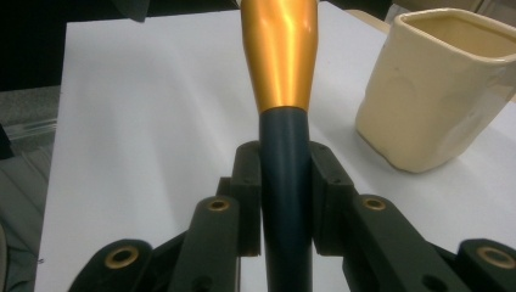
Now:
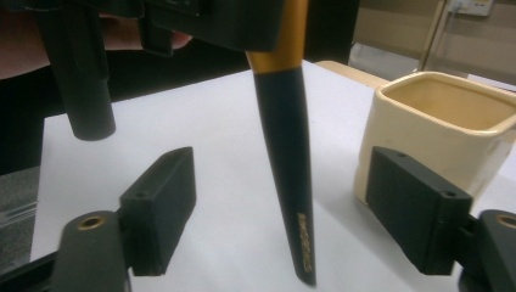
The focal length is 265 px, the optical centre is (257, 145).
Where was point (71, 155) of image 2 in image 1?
[92, 57]
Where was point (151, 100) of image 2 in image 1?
[172, 20]
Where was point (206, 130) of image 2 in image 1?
[222, 55]
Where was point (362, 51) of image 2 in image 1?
[397, 15]
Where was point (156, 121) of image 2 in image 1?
[175, 39]
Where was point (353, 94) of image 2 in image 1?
[375, 43]
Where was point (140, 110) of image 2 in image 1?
[160, 28]
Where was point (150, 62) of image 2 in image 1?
out of view
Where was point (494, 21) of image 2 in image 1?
out of view
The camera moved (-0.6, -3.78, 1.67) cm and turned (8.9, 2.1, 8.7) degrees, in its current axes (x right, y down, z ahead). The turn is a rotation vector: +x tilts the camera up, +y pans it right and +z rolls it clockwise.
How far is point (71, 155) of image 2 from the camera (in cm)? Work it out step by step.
Same point in image 1: (92, 57)
Lens distortion: small
Corrected for the turn = (92, 57) rotated by (-8.9, -2.1, -8.7) degrees = (75, 125)
Parallax in y = 125 - 155 = -30 px
Pixels from centre = 125 - 145 = -20 px
Depth = (focal length * move down - pixels from centre * move ahead) / parallax = (265 * (-3.78) - (-20) * 1.67) / (-30) = (-1001.7 - (-33.4)) / (-30) = -968.3 / (-30) = 32.3 cm
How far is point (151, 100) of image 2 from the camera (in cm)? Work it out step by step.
Same point in image 1: (172, 20)
Lens distortion: small
Corrected for the turn = (172, 20) rotated by (-8.9, -2.1, -8.7) degrees = (152, 80)
Parallax in y = 80 - 100 = -20 px
Pixels from centre = 80 - 145 = -65 px
Depth = (focal length * move down - pixels from centre * move ahead) / parallax = (265 * (-3.78) - (-65) * 1.67) / (-20) = (-1001.7 - (-108.55)) / (-20) = -893.15 / (-20) = 44.7 cm
